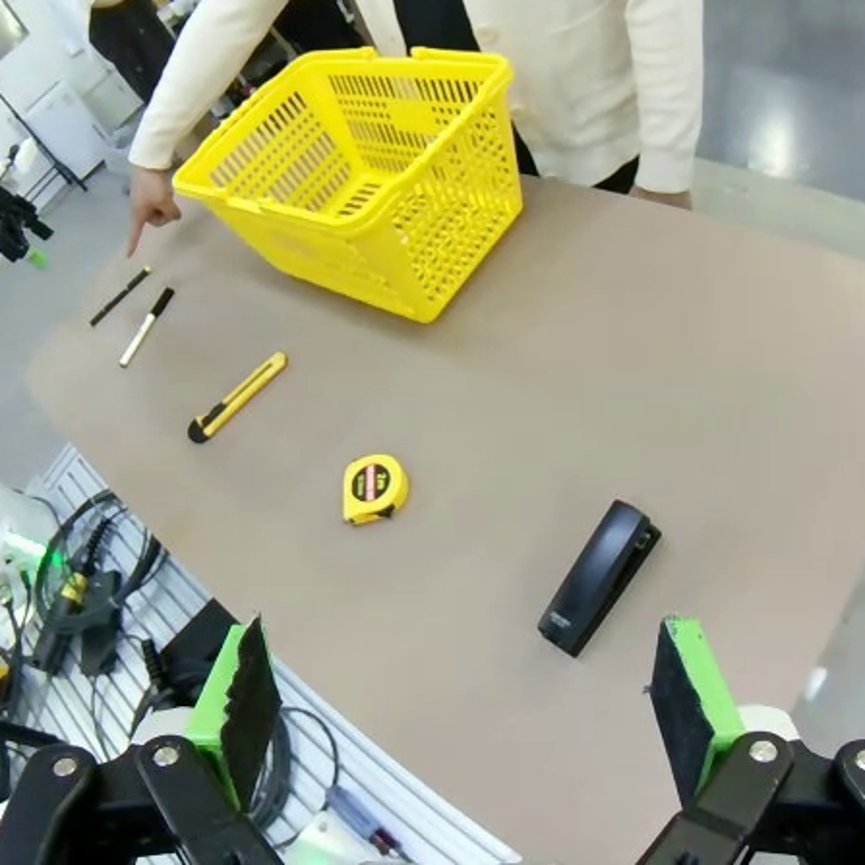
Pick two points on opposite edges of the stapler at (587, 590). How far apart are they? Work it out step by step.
Actual size: about 11.5 cm
Opposite edges: (551, 643), (641, 513)
Size in pixels = sqrt((641 - 551)^2 + (643 - 513)^2) = 158 px
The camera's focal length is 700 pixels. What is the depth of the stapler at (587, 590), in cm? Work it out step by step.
Depth = focal length * actual size / size in pixels = 700 * 11.5 / 158 = 50.9 cm
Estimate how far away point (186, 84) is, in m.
0.84
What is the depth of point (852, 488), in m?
0.49
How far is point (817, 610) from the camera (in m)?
0.45
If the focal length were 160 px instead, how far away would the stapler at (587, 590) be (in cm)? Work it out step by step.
Depth = focal length * actual size / size in pixels = 160 * 11.5 / 158 = 11.6 cm
